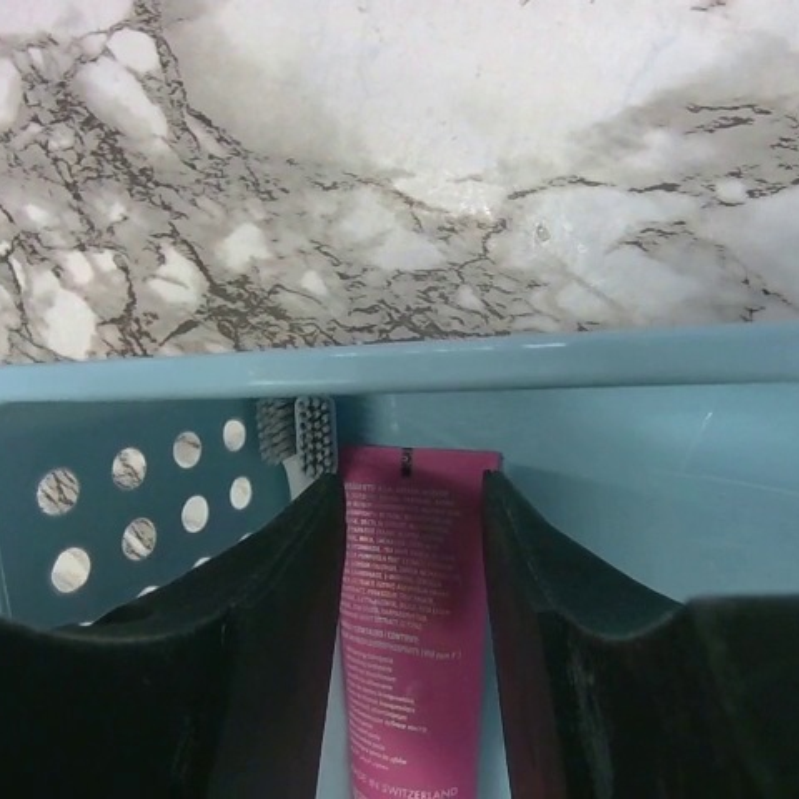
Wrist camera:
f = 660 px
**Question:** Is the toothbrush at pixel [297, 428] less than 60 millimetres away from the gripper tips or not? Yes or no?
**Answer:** Yes.

